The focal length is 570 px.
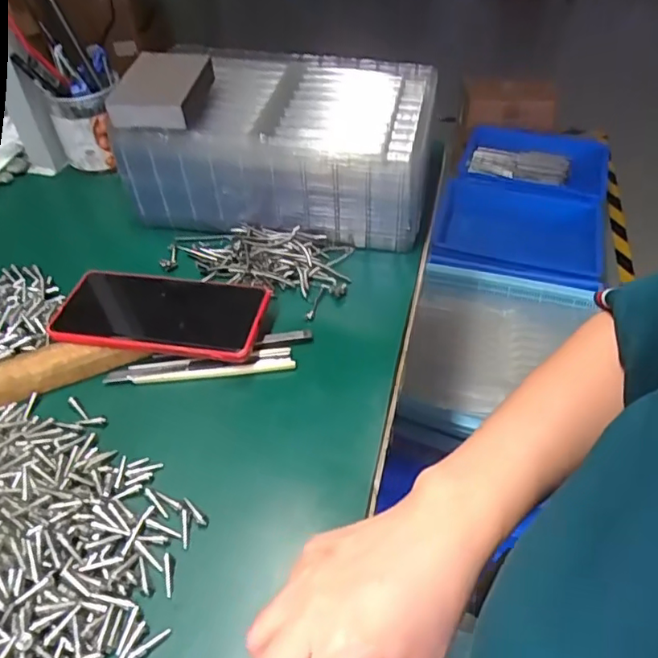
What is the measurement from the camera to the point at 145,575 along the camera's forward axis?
0.33 metres

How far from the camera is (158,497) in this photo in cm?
36.5

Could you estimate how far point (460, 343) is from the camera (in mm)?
789

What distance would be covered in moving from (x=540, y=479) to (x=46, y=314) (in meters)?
0.39

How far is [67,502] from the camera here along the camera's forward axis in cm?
35.3

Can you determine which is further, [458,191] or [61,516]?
[458,191]

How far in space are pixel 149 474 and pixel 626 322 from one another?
0.31 m

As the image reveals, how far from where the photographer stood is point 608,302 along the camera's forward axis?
1.176 feet

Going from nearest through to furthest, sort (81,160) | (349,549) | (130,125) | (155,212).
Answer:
1. (349,549)
2. (130,125)
3. (155,212)
4. (81,160)

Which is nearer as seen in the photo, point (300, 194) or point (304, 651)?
point (304, 651)

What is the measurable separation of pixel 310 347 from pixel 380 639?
24.0 cm

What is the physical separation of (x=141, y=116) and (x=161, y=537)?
1.094 feet

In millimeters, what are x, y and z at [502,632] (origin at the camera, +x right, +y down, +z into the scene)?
(63, 110, 207)

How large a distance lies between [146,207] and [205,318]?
15.17 inches

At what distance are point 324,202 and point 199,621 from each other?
1.108 ft

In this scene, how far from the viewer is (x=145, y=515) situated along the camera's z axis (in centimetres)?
35.3

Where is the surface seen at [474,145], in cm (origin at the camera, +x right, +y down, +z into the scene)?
(42.3, -53.5, 166.3)

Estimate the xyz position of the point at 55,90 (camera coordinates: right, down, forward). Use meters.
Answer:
(-0.263, -0.229, 0.550)

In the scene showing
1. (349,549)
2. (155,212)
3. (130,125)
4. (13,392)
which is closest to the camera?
(349,549)

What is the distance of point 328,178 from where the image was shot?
483mm

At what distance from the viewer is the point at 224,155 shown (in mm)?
479

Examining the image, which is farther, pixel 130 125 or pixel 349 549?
pixel 130 125

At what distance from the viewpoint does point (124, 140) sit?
494 millimetres
